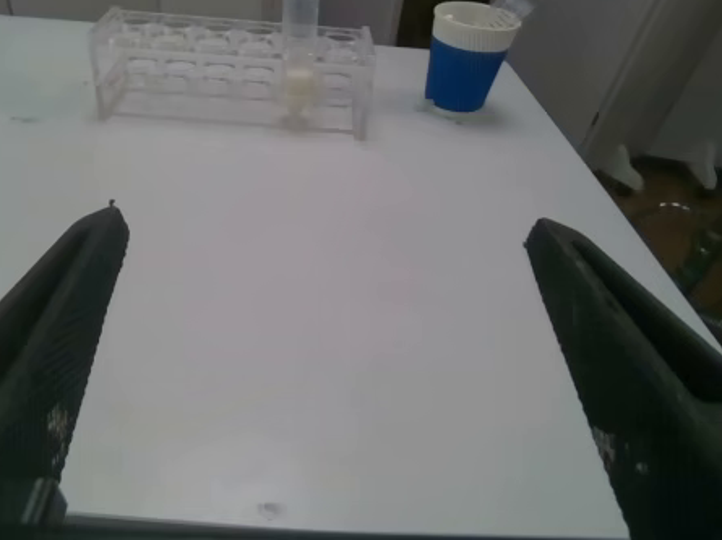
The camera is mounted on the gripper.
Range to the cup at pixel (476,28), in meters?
0.449 m from the camera.
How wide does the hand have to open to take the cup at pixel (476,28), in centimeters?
That'd be about 6.2 cm.
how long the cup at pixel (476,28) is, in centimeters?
Maybe 10.1 cm.
